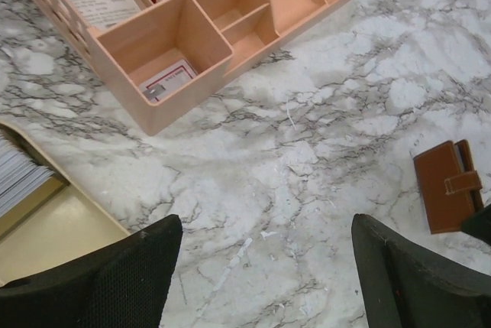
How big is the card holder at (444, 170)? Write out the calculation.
Actual span ≈ 10.0 cm
Opposite edges: (440, 144), (460, 226)
Span in pixels = √((460 - 440)² + (226 - 144)²) = 84 px
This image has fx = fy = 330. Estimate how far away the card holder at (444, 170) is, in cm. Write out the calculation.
Depth = focal length · actual span / span in pixels = 330 · 10.0 / 84 = 39.3 cm
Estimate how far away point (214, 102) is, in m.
0.350
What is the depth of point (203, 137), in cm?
34.1
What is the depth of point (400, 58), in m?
0.463
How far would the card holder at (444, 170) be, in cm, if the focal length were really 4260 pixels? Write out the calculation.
Depth = focal length · actual span / span in pixels = 4260 · 10.0 / 84 = 507.1 cm
